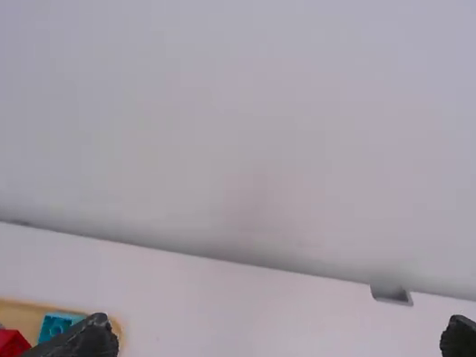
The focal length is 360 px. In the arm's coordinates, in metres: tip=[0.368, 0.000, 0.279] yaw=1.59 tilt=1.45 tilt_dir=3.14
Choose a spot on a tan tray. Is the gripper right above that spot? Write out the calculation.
Tan tray: pixel (23, 316)
Where the gripper would land: below the picture
Offset right in the picture ≈ -0.237 m
Offset up in the picture ≈ 0.208 m
Picture right, in the arm's axes = (cos(yaw), sin(yaw)) = (cos(1.59), sin(1.59)) = (-0.019, 1.000)
Picture up, in the arm's axes = (-sin(yaw), cos(yaw)) = (-1.000, -0.019)
Move = offset right × picture right + offset up × picture up = -0.237 × (-0.019, 1.000) + 0.208 × (-1.000, -0.019) = (-0.203, -0.241) m
Goal = tip + move = (0.368, 0.000) + (-0.203, -0.241) = (0.165, -0.241) m
Length of the move = √((-0.203)² + (-0.241)²) = 0.315 m
Lined up (within 0.02 m)? 0.315 ≥ 0.02, so no
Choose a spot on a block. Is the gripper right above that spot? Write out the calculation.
Block: pixel (56, 323)
Where the gripper would land: below the picture
Offset right in the picture ≈ -0.189 m
Offset up in the picture ≈ 0.192 m
Picture right, in the arm's axes = (cos(yaw), sin(yaw)) = (cos(1.59), sin(1.59)) = (-0.019, 1.000)
Picture up, in the arm's axes = (-sin(yaw), cos(yaw)) = (-1.000, -0.019)
Move = offset right × picture right + offset up × picture up = -0.189 × (-0.019, 1.000) + 0.192 × (-1.000, -0.019) = (-0.188, -0.193) m
Goal = tip + move = (0.368, 0.000) + (-0.188, -0.193) = (0.180, -0.193) m
Length of the move = √((-0.188)² + (-0.193)²) = 0.269 m
Lined up (within 0.02 m)? 0.269 ≥ 0.02, so no
